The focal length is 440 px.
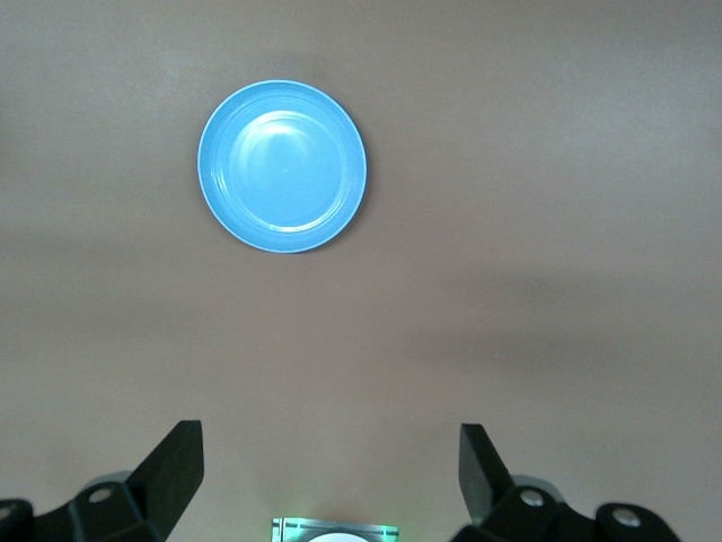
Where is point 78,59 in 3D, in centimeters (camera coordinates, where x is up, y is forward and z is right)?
(25.0, 50.7, -33.5)

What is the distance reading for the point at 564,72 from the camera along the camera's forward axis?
50.6 centimetres

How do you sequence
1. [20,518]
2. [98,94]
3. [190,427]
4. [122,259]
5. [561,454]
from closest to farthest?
[20,518], [190,427], [98,94], [122,259], [561,454]

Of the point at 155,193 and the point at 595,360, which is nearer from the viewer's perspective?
the point at 155,193

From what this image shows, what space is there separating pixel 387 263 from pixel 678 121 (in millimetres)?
389

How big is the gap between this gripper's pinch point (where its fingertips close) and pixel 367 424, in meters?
0.481

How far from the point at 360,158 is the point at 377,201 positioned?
0.059m

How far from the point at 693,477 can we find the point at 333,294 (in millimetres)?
588

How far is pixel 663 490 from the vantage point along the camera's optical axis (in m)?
0.636

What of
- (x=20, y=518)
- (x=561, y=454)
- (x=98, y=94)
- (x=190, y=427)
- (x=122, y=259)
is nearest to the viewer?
(x=20, y=518)

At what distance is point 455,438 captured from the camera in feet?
2.043

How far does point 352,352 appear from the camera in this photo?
1.942ft

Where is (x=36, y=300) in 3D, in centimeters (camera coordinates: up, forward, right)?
(-3.8, 57.9, -43.8)

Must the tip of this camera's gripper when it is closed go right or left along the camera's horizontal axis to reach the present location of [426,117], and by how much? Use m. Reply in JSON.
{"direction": "right", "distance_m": 0.086}

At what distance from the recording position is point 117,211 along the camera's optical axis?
1.804ft

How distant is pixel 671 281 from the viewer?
0.564 m

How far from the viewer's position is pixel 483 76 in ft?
1.666

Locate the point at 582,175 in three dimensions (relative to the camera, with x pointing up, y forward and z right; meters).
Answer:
(0.120, 0.534, 0.269)

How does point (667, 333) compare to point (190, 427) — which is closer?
point (190, 427)

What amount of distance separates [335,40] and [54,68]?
1.091 ft

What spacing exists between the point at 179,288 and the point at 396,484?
41.9 centimetres

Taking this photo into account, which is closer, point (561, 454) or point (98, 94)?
point (98, 94)

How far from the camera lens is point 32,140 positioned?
529mm

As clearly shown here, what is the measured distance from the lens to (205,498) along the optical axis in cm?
65.3

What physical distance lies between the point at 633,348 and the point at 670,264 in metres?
0.120

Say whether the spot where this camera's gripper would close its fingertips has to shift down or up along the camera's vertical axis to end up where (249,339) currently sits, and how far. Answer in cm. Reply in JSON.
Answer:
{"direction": "down", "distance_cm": 3.0}

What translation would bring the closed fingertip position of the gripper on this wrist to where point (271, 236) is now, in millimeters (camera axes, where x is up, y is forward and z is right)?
(105, 379, -104)
